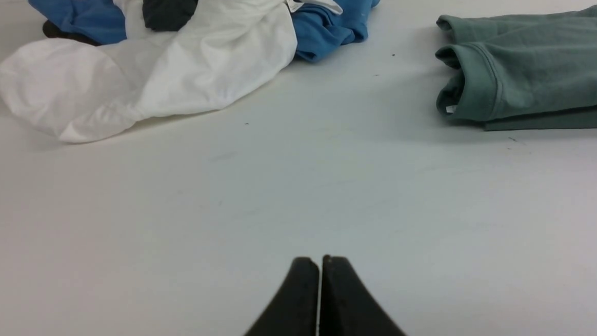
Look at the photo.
**Question:** Would the spot at column 336, row 96 be more than 57 cm from the camera in this shot?
**Answer:** no

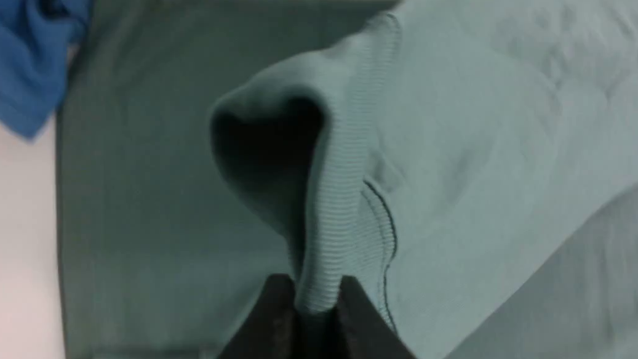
**Question:** Would the spot at column 612, row 342 be more than 60 cm from the camera in this shot?
**Answer:** no

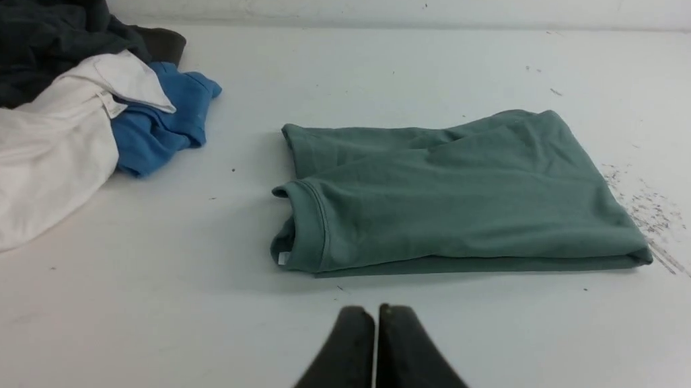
**Question:** Would the spot at column 157, row 245 be more than 27 cm from the camera in this shot?
**Answer:** yes

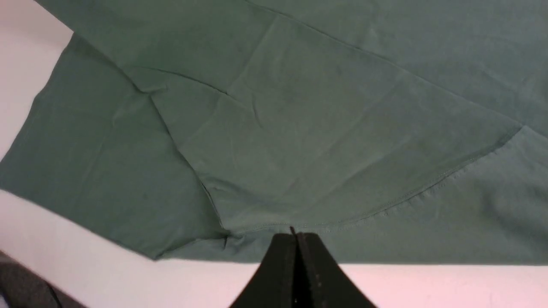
**Question:** Would the spot at column 261, row 176 be more than 10 cm from the camera in this shot?
**Answer:** yes

